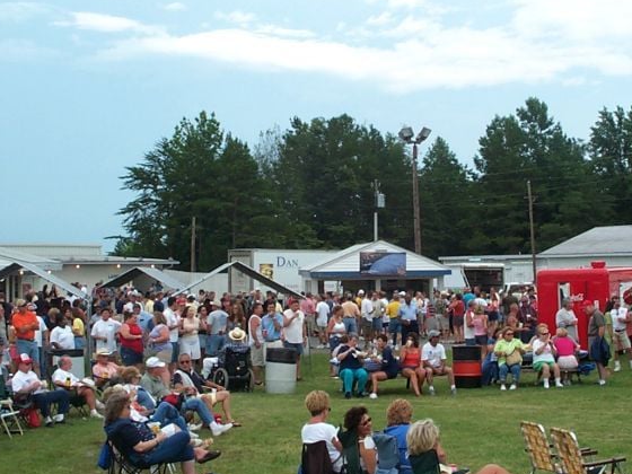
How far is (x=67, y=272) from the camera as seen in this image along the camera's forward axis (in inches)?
1862

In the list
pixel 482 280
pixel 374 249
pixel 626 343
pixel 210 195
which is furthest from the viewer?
pixel 210 195

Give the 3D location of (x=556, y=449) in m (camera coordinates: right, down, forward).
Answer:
(1.96, 1.73, 8.10)

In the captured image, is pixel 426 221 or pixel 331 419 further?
pixel 426 221

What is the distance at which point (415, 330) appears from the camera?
2375 centimetres

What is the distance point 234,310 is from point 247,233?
48713 millimetres

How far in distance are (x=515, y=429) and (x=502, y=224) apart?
63721 millimetres

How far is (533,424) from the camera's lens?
841 cm

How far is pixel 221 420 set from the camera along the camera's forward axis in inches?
510

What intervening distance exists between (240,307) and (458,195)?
60454mm

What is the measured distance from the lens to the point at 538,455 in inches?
330

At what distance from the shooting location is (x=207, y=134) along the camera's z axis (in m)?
74.3

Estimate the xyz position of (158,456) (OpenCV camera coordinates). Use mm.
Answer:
(-1363, 1906, 8914)

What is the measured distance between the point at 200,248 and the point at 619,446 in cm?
5978

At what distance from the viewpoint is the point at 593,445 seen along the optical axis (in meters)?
10.5

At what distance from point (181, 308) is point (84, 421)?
4.48 m

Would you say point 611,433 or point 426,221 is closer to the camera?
point 611,433

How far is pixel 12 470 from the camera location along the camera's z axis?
10598 mm

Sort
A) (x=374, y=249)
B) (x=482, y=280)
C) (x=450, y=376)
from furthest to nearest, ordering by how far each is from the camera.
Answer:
(x=482, y=280)
(x=374, y=249)
(x=450, y=376)

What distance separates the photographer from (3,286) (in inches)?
1409

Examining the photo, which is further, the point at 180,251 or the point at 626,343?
the point at 180,251

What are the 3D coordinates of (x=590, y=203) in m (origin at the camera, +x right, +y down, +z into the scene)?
(20.54, -2.47, 73.69)

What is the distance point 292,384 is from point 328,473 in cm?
864
